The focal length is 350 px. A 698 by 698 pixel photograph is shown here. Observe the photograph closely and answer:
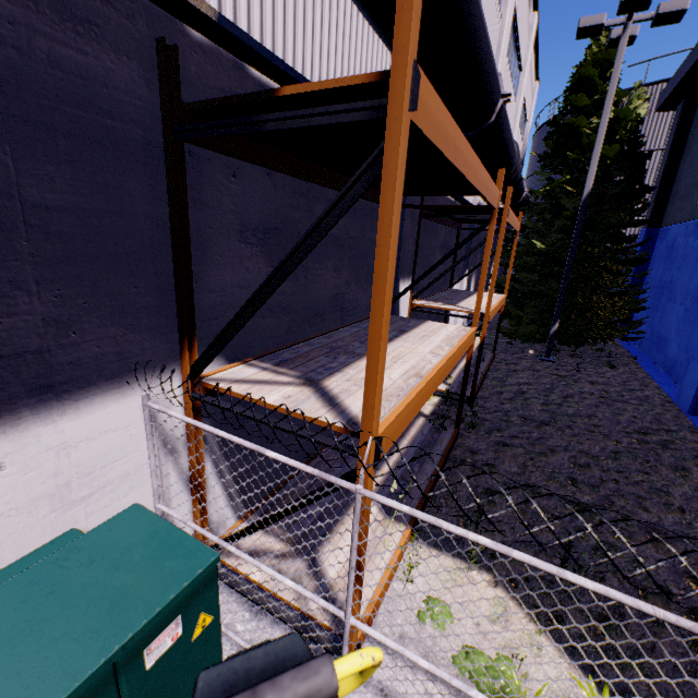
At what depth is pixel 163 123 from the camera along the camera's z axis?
101 inches

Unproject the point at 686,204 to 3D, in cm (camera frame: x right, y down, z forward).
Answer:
(1260, -540, 1303)

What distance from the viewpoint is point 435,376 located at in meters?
3.83

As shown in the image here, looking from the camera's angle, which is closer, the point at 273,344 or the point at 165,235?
the point at 165,235

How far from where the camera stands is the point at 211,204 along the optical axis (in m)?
3.13

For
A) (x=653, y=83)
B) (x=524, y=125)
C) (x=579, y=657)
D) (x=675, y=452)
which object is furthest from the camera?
(x=524, y=125)

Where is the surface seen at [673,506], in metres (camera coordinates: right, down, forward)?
(4.98, 2.42, 5.36)

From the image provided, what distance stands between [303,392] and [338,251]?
2829mm

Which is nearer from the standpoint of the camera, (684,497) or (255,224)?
(255,224)

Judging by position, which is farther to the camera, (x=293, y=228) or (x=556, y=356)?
(x=556, y=356)

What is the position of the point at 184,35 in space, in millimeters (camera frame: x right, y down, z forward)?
(-1243, -2374, 2643)

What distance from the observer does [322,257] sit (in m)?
4.89

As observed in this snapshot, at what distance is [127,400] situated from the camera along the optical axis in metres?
2.79

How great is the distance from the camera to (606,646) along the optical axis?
3.36 meters

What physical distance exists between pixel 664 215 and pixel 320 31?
1820 cm

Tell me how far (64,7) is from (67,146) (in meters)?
0.75

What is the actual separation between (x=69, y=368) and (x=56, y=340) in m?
0.21

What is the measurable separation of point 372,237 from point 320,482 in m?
4.15

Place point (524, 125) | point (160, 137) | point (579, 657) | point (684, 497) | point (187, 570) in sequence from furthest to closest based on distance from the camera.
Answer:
point (524, 125) → point (684, 497) → point (579, 657) → point (160, 137) → point (187, 570)

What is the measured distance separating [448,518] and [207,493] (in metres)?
3.18

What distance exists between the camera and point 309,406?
2.86 metres

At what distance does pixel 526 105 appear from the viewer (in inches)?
882

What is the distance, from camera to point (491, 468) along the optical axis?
6.00m
